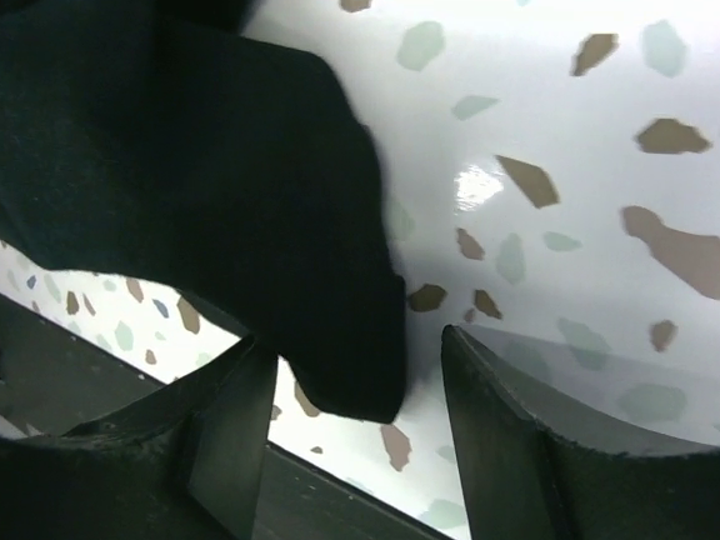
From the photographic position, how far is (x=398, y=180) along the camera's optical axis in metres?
0.143

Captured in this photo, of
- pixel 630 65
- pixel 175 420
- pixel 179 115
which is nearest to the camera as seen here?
pixel 175 420

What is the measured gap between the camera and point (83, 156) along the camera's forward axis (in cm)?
10.8

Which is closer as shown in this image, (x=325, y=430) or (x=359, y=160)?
(x=359, y=160)

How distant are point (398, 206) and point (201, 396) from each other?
81 millimetres

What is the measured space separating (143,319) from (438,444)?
0.534 feet

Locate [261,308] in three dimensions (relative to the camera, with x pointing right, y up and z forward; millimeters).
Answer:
(-26, -10, 131)

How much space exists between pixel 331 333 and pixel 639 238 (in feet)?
0.274

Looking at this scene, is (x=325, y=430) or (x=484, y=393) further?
(x=325, y=430)

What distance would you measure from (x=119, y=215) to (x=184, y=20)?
2.57 inches

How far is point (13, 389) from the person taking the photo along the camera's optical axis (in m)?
0.386

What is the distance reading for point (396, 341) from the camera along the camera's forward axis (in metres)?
0.155

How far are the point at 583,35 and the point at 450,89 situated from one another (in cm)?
3.3

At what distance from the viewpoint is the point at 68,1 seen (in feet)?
0.378

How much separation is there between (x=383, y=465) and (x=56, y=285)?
0.744 feet

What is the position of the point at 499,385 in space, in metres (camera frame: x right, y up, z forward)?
(0.027, -0.022, 0.095)

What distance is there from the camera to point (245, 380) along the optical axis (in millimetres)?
107

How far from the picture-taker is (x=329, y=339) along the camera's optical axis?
144 mm

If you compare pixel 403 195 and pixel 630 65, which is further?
pixel 403 195

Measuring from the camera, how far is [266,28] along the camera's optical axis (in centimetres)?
15.1

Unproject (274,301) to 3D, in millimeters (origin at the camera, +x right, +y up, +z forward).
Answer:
(-23, -9, 133)

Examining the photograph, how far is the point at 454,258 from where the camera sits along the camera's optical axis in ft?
0.463

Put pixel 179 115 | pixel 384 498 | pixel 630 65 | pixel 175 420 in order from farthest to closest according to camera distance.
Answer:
pixel 384 498
pixel 179 115
pixel 630 65
pixel 175 420
